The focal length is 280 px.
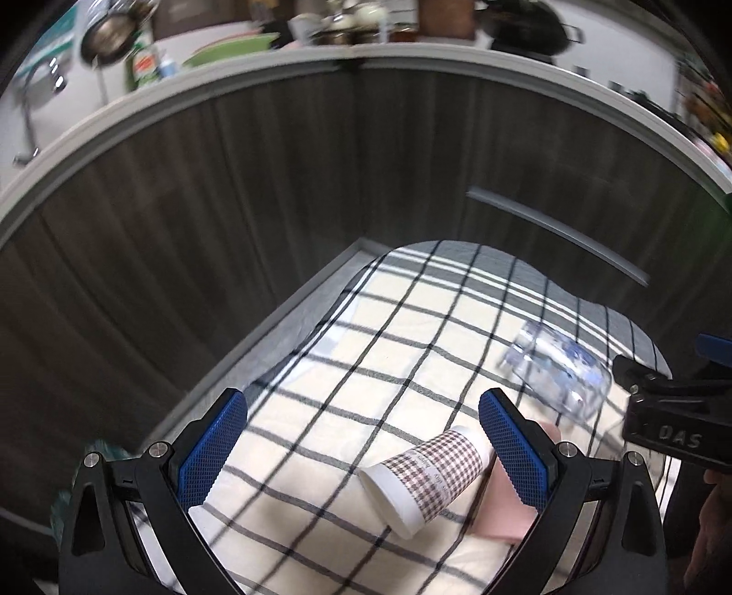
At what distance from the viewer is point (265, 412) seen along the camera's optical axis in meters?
0.27

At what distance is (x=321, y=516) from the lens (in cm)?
20.0

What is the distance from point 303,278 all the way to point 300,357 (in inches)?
25.80

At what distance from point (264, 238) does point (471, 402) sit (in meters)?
0.65

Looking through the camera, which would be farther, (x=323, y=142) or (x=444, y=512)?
(x=323, y=142)

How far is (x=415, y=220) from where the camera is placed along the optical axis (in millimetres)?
887

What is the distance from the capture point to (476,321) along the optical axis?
0.34 metres

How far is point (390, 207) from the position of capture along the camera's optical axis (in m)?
0.91

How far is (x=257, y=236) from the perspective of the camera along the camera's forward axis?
2.229ft

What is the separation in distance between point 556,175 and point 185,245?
34.26 inches

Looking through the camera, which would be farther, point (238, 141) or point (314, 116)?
point (314, 116)

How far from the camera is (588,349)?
0.958ft

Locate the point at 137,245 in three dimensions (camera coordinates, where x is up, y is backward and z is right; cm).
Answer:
(12.8, -40.8, -44.2)

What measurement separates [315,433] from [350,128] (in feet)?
2.75

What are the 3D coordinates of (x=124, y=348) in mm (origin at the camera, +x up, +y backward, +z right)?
(-88, -460, -538)

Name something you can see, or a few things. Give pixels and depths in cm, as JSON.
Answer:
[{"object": "houndstooth paper cup", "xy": [423, 481], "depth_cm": 16.9}, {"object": "checked cloth", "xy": [366, 348], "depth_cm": 31.6}, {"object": "grey handle", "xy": [560, 231], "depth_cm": 57.8}]

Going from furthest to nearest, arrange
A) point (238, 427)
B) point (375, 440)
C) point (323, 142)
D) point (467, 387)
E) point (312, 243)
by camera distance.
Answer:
point (312, 243) → point (323, 142) → point (467, 387) → point (375, 440) → point (238, 427)

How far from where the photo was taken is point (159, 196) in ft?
1.33
